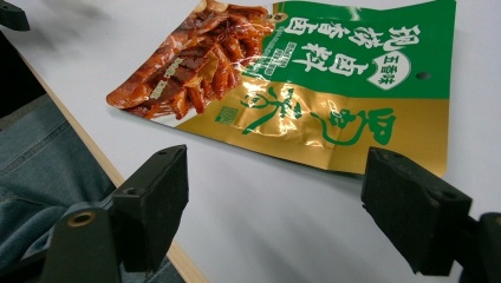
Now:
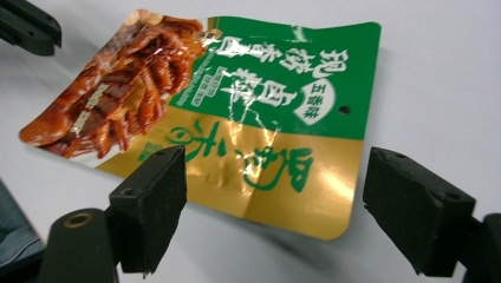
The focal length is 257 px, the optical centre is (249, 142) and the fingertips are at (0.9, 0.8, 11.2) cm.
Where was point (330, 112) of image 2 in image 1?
[406, 78]
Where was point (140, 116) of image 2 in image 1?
[214, 83]
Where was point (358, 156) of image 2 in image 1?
[445, 112]
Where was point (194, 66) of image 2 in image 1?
[264, 42]
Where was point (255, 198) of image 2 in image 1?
[337, 152]
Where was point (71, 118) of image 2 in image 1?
[150, 86]
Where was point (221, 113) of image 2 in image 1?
[294, 81]
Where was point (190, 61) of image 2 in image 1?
[260, 38]
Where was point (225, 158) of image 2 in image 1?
[301, 119]
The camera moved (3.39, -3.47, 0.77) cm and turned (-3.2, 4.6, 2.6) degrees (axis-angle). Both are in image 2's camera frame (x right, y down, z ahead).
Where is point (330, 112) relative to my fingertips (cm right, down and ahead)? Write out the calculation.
Match in image 1: (406, 78)
Lens distortion: small
Without the rotation = (406, 78) rotated by (3.2, -4.6, -2.6) degrees = (378, 59)
Parallax in y = 59 − 112 = -53 px
Pixels from centre = 59 − 142 = -83 px
Depth = (focal length × move down − pixels from centre × move ahead) / parallax = (257 × (-3.47) − (-83) × 0.77) / (-53) = (-891.79 − (-63.91)) / (-53) = -827.88 / (-53) = 15.6 cm
Right of the camera = (x − centre x) × depth / focal length = (330 − 249) × 15.6 / 257 = 4.9 cm
Down from the camera = (y − centre y) × depth / focal length = (112 − 142) × 15.6 / 257 = -1.8 cm
Offset = (right, down, depth) − fingertips = (4.9, -1.8, 15.6) − (0.9, 0.8, 11.2) = (4.0, -2.6, 4.4) cm
If I closed now, would that point be between the fingertips? no
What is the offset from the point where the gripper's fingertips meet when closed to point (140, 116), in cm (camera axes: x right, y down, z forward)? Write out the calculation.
Match in image 1: (214, 83)
Lens distortion: small
Without the rotation = (214, 83) rotated by (3.2, -4.6, -2.6) degrees = (189, 69)
Parallax in x = 189 − 140 = 49 px
Pixels from centre = 189 − 249 = -60 px
Depth = (focal length × move right − pixels from centre × move ahead) / parallax = (257 × 3.39 − (-60) × 0.77) / 49 = (871.23 − (-46.2)) / 49 = 917.43 / 49 = 18.7 cm
Right of the camera = (x − centre x) × depth / focal length = (140 − 249) × 18.7 / 257 = -7.9 cm
Down from the camera = (y − centre y) × depth / focal length = (116 − 142) × 18.7 / 257 = -1.9 cm
Offset = (right, down, depth) − fingertips = (-7.9, -1.9, 18.7) − (0.9, 0.8, 11.2) = (-8.8, -2.7, 7.5) cm
If I closed now, would that point be between the fingertips? no
